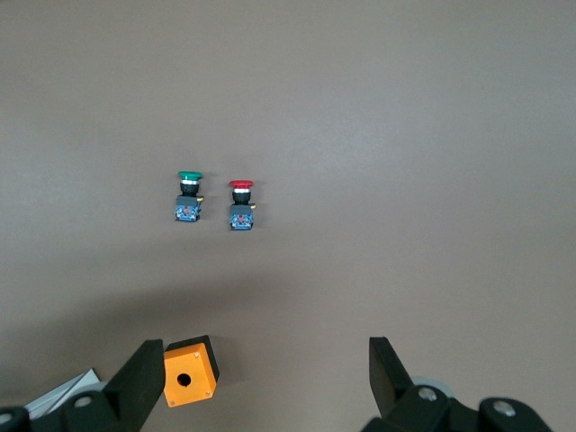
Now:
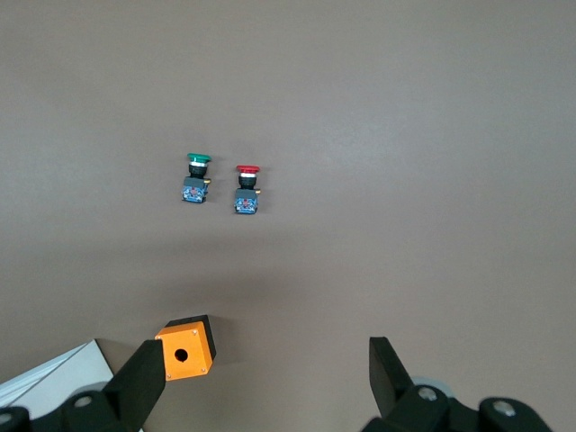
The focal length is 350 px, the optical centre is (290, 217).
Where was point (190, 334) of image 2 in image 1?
[192, 357]
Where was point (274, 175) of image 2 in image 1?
[269, 189]
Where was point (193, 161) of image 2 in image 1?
[185, 179]
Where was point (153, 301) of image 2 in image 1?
[151, 324]
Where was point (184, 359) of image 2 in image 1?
[187, 384]
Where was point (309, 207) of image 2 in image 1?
[305, 219]
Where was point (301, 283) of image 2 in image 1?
[302, 297]
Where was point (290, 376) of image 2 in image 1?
[296, 392]
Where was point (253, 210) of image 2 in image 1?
[249, 225]
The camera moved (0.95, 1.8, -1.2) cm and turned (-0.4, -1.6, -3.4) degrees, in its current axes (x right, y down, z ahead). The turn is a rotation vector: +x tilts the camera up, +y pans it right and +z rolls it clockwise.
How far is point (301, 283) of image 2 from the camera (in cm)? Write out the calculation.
Same point in image 1: (302, 297)
Lens distortion: small
With the camera's turn undone = (302, 297) rotated by (0.4, 1.6, 3.4) degrees = (307, 295)
Disparity in y = 295 - 283 = 12 px
Pixels from centre = 295 - 217 = 78 px
Depth = (focal length * move down - pixels from centre * move ahead) / disparity = (350 * 1.8 - 78 * (-1.2)) / 12 = (630 - (-93.6)) / 12 = 723.6 / 12 = 60.3 cm
